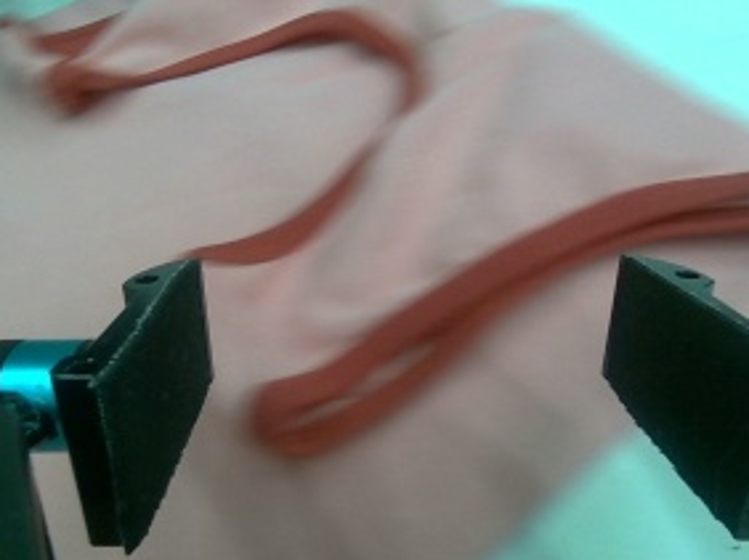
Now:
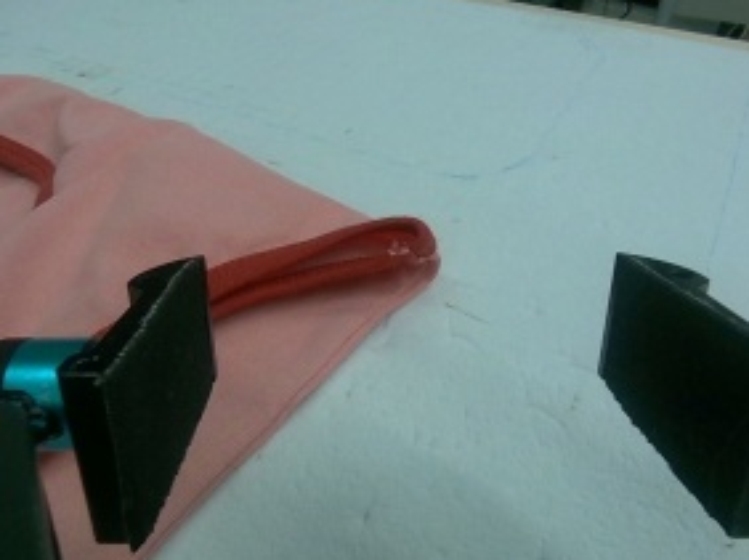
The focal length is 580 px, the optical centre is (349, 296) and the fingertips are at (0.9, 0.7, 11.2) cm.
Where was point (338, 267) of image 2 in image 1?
out of view
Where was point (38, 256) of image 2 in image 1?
[434, 148]
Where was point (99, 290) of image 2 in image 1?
[504, 197]
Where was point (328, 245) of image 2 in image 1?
out of view
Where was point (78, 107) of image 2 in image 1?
out of view
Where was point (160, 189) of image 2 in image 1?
[560, 88]
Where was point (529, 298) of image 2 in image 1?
out of view
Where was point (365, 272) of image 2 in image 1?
out of view
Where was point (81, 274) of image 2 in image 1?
[474, 177]
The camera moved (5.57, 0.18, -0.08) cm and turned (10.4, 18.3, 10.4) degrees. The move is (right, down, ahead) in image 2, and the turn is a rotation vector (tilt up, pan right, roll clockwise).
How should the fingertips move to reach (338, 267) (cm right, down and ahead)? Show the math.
In image 1: out of view, so can't triangulate
Depth ≈ 16.6 cm
Right of the camera = (x − centre x) × depth / focal length = (338 − 349) × 16.6 / 580 = -0.3 cm
Down from the camera = (y − centre y) × depth / focal length = (267 − 296) × 16.6 / 580 = -0.8 cm
Offset = (right, down, depth) − fingertips = (-0.3, -0.8, 16.6) − (0.9, 0.7, 11.2) = (-1.2, -1.5, 5.4) cm
Between the fingers? no
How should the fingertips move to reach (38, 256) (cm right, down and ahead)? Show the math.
In image 1: (434, 148)
Lens distortion: small
Corrected for the turn = (434, 148) rotated by (-10.4, -18.3, -10.4) degrees = (230, 260)
Parallax in x = 230 − 38 = 192 px
Pixels from centre = 230 − 349 = -119 px
Depth = (focal length × move right − pixels from centre × move ahead) / parallax = (580 × 5.57 − (-119) × (-0.08)) / 192 = (3230.6 − 9.52) / 192 = 3221.08 / 192 = 16.8 cm
Right of the camera = (x − centre x) × depth / focal length = (38 − 349) × 16.8 / 580 = -9.0 cm
Down from the camera = (y − centre y) × depth / focal length = (256 − 296) × 16.8 / 580 = -1.2 cm
Offset = (right, down, depth) − fingertips = (-9.0, -1.2, 16.8) − (0.9, 0.7, 11.2) = (-9.9, -1.9, 5.6) cm
Between the fingers? no
